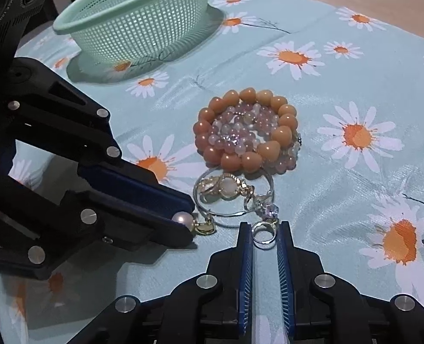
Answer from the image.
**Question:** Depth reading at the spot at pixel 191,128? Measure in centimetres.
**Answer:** 17.9 cm

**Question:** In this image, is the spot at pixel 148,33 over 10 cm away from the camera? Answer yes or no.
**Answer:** yes

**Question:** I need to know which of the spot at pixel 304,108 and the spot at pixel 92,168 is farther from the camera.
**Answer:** the spot at pixel 304,108

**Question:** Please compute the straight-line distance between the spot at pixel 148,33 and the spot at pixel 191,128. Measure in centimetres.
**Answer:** 13.0 cm

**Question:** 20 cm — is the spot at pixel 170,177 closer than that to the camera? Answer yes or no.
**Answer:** yes

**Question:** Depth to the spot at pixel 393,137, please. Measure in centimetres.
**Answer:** 13.5 cm

